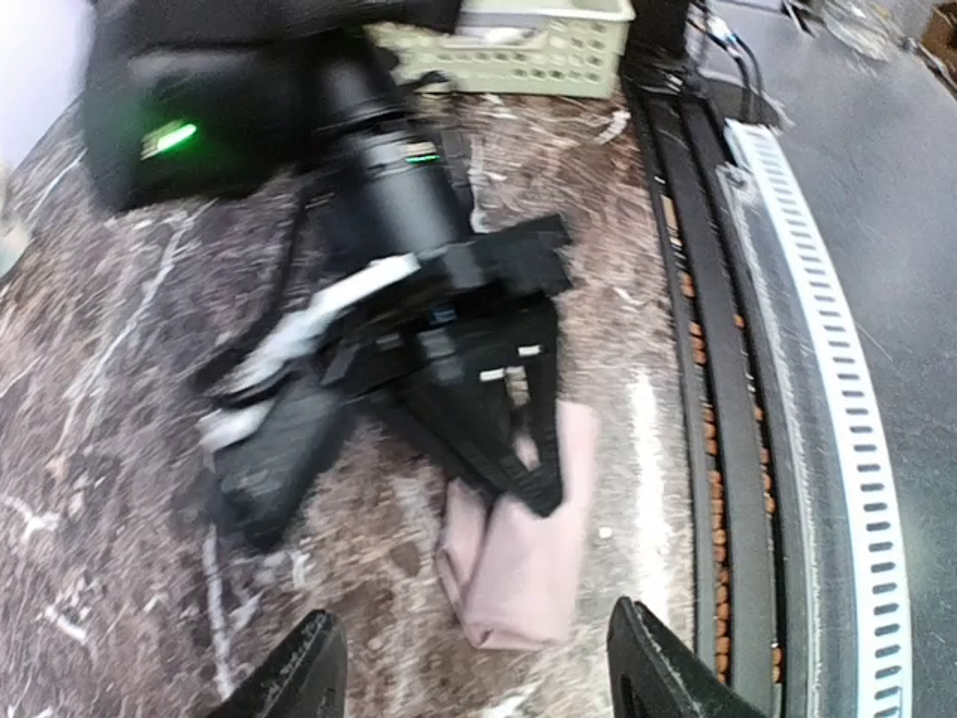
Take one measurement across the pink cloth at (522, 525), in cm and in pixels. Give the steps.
Real size: about 6.1 cm
Edges: (445, 513), (586, 535)
Size in the image = sqrt((586 - 445)^2 + (535 - 513)^2) = 143 px
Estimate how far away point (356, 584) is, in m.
0.209
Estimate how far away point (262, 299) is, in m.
0.292
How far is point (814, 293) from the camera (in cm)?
26.7
